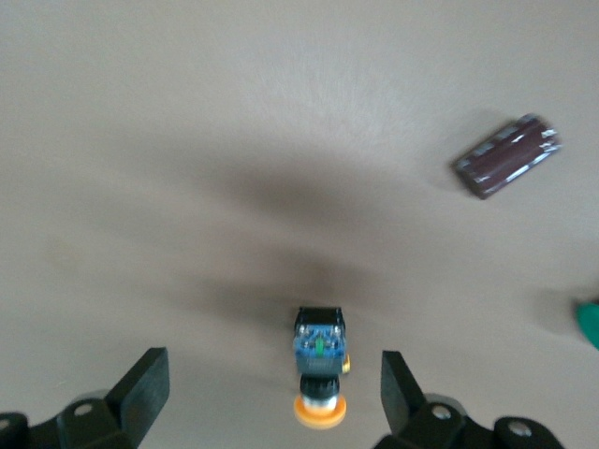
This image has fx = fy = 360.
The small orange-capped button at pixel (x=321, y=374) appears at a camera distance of 26 cm.
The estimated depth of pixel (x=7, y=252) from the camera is 27 cm.
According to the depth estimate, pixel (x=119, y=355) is 29 cm from the camera.
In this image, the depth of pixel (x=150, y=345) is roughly 29 cm.
